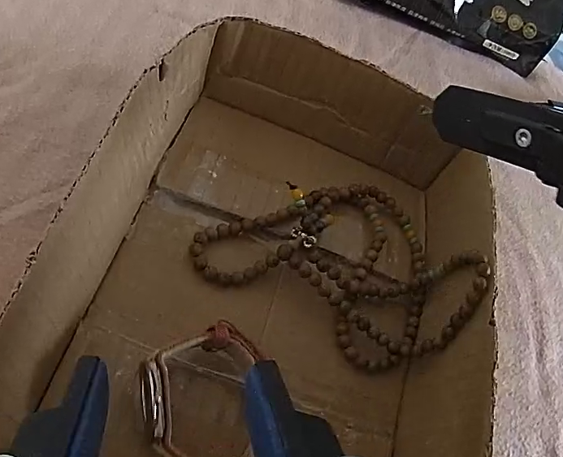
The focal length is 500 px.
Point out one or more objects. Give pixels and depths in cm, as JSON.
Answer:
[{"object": "woven reddish-tan strap", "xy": [192, 408], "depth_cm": 19.5}]

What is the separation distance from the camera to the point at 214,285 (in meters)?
0.230

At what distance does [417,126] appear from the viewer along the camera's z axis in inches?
11.03

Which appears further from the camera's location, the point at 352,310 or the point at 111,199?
the point at 352,310

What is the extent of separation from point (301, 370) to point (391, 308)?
6.2 centimetres

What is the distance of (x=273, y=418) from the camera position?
0.094m

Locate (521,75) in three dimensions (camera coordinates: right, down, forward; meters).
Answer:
(0.262, -0.159, 0.473)

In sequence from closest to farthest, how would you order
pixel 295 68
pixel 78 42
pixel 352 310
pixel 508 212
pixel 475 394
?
pixel 475 394, pixel 352 310, pixel 295 68, pixel 78 42, pixel 508 212

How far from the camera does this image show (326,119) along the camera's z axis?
0.958 feet

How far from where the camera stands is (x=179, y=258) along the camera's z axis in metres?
0.232

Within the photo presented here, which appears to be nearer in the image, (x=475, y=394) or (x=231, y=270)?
(x=475, y=394)

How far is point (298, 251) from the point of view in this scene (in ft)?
0.813

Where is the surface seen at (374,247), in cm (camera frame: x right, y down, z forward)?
(5.0, 1.0, 26.5)

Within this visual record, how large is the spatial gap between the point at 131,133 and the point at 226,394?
4.72 inches

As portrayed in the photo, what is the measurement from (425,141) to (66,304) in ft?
0.703

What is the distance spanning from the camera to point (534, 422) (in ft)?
0.826

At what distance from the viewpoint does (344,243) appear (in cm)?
26.3

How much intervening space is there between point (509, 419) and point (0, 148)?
318 millimetres
